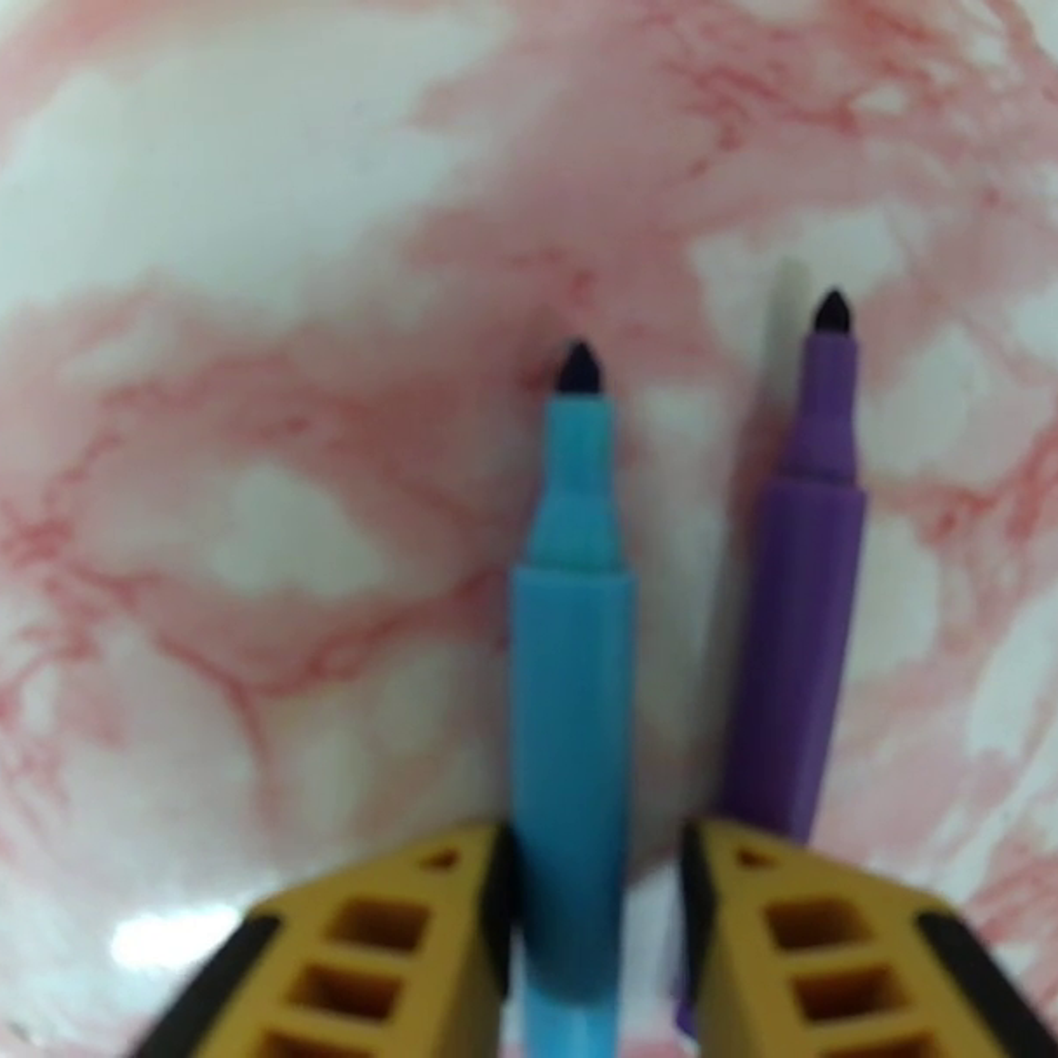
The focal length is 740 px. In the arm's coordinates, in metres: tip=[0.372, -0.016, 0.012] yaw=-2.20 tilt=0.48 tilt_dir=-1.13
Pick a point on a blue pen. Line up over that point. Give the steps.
Blue pen: pixel (569, 646)
Spot straight below the gripper: (621, 864)
Offset right in the image ≈ -0.008 m
Offset up in the image ≈ 0.034 m
Image right, in the arm's axes = (cos(yaw), sin(yaw)) = (cos(-2.20), sin(-2.20)) = (-0.589, -0.808)
Image up, in the arm's axes = (-sin(yaw), cos(yaw)) = (0.808, -0.589)
Move = offset right × image right + offset up × image up = -0.008 × (-0.589, -0.808) + 0.034 × (0.808, -0.589) = (0.032, -0.014) m
Target = tip + move = (0.372, -0.016) + (0.032, -0.014) = (0.404, -0.030) m
Length of the move = √(0.032² + (-0.014)²) = 0.035 m
Lined up before the move (within 0.02 m)? 0.035 ≥ 0.02, so no
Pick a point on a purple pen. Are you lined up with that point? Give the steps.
Purple pen: pixel (803, 646)
Spot straight below the gripper: (621, 864)
Offset right in the image ≈ 0.023 m
Offset up in the image ≈ 0.031 m
Image right, in the arm's axes = (cos(yaw), sin(yaw)) = (cos(-2.20), sin(-2.20)) = (-0.589, -0.808)
Image up, in the arm's axes = (-sin(yaw), cos(yaw)) = (0.808, -0.589)
Move = offset right × image right + offset up × image up = 0.023 × (-0.589, -0.808) + 0.031 × (0.808, -0.589) = (0.012, -0.037) m
Target = tip + move = (0.372, -0.016) + (0.012, -0.037) = (0.384, -0.053) m
Length of the move = √(0.012² + (-0.037)²) = 0.039 m
Lined up (within 0.02 m)? 0.039 ≥ 0.02, so no
